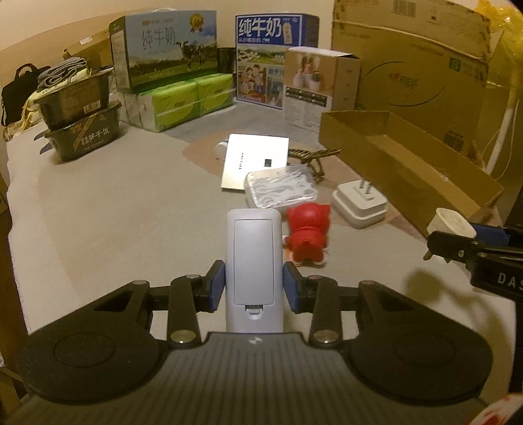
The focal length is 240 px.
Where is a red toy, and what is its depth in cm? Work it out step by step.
Pixel: (309, 222)
Endpoints: (303, 261), (310, 202)
Size in pixels = √((310 - 303)² + (261 - 202)²) = 59 px
Physical size ≈ 6.3 cm
Depth = focal length × physical size / size in pixels = 240 × 6.3 / 59 = 25.6 cm
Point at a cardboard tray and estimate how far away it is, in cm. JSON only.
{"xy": [416, 191], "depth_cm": 27.2}
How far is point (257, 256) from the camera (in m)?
0.137
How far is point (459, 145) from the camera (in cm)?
41.1
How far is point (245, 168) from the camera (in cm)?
34.1
